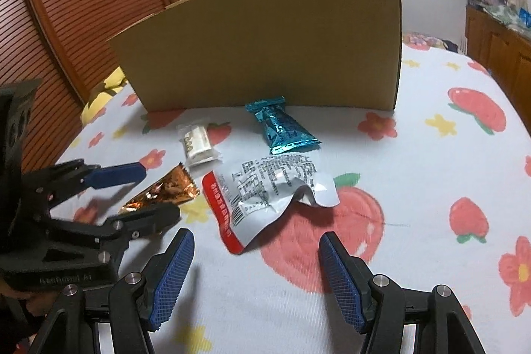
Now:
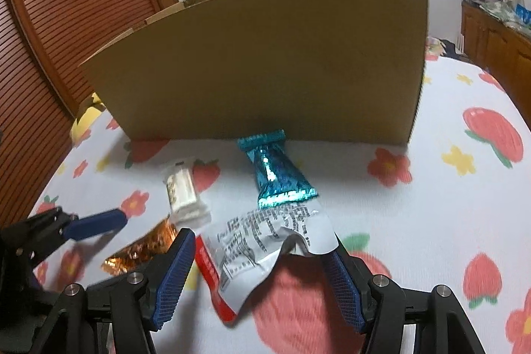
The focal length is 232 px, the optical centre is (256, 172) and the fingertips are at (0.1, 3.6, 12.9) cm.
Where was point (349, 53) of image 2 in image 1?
[339, 33]
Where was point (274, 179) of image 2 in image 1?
[282, 131]
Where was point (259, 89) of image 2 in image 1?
[266, 60]
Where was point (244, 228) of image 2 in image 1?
[260, 172]
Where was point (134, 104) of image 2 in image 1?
[155, 77]
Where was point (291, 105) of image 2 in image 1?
[292, 74]
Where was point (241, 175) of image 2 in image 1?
[250, 131]
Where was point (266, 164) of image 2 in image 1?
[274, 120]
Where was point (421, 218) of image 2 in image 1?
[406, 165]
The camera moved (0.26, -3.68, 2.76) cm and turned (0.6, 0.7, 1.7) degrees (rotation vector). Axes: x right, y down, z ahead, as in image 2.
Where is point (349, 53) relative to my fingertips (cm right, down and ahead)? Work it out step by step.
Same point in image 1: (339, 33)
Lens distortion: too large to triangulate
Depth: about 11.4 cm
Right of the camera: about 5.4 cm
Down from the camera: about -6.9 cm
Offset = (right, down, depth) - fingertips = (5.4, -6.9, 11.4) - (0.1, 3.6, 12.9) = (5.3, -10.5, -1.5) cm
Between the fingers? no
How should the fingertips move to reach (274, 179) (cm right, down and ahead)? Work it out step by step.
Same point in image 1: (282, 131)
Lens distortion: small
Without the rotation = (282, 131) rotated by (-0.6, -0.7, -1.7) degrees = (278, 133)
Shift in y = 133 - 179 = -46 px
Pixels from centre = 133 - 172 = -39 px
Depth = (focal length * move down - pixels from centre * move ahead) / shift = (232 * (-3.68) - (-39) * 2.76) / (-46) = (-853.76 - (-107.64)) / (-46) = -746.12 / (-46) = 16.2 cm
Right of the camera = (x - centre x) * depth / focal length = (274 - 256) * 16.2 / 232 = 1.3 cm
Down from the camera = (y - centre y) * depth / focal length = (179 - 172) * 16.2 / 232 = 0.5 cm
Offset = (right, down, depth) - fingertips = (1.3, 0.5, 16.2) - (0.1, 3.6, 12.9) = (1.2, -3.1, 3.3) cm
Between the fingers? no
